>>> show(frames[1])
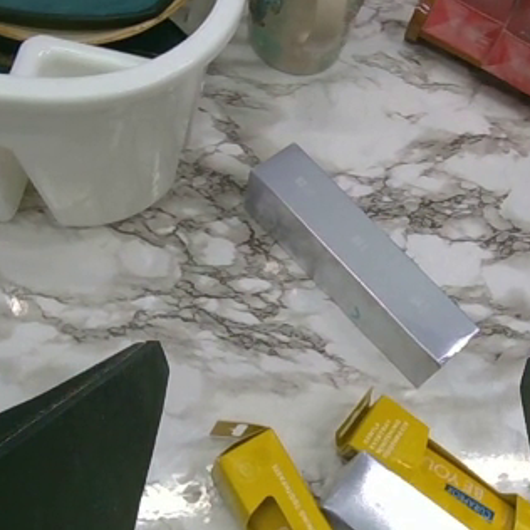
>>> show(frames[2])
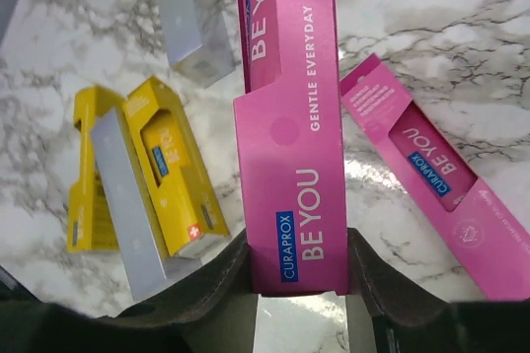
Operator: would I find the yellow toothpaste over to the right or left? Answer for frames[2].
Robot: Left.
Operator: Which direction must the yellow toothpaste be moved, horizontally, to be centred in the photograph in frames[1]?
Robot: Left.
